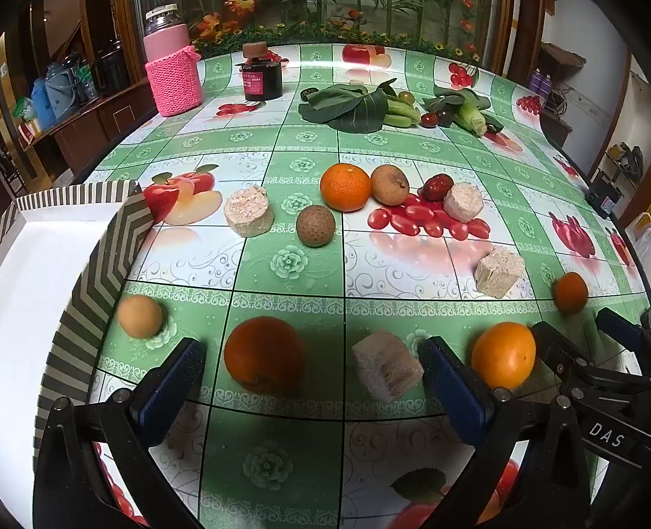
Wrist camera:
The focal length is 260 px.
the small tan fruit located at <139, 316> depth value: 10 cm
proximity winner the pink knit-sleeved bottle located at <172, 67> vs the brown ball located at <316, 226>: The brown ball
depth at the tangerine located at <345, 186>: 15 cm
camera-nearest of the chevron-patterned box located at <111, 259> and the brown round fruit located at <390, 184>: The chevron-patterned box
